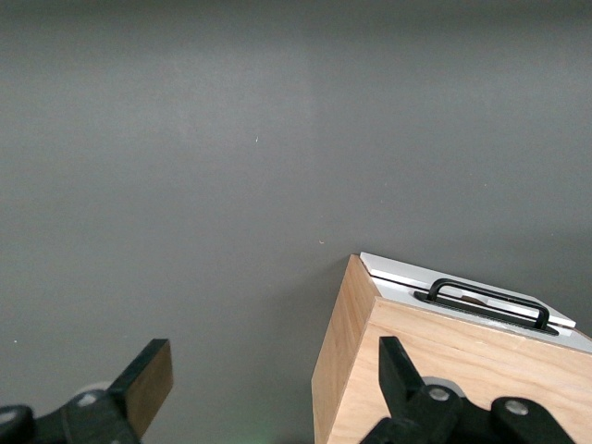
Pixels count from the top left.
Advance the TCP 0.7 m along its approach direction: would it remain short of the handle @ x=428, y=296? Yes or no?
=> No.
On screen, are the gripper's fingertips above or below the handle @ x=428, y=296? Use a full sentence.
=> The gripper's fingertips appear below the handle @ x=428, y=296 in the shot.
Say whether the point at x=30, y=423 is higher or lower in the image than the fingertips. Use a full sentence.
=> In the image, the point at x=30, y=423 appears lower than the fingertips.
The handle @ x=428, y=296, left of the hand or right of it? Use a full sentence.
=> To reach the handle @ x=428, y=296, the hand has to go right.
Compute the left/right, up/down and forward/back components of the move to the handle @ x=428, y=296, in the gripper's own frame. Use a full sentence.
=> In the end effector's own frame, reaching the handle @ x=428, y=296 takes a move of 0.180 m right, 0.057 m down and 0.302 m forward.
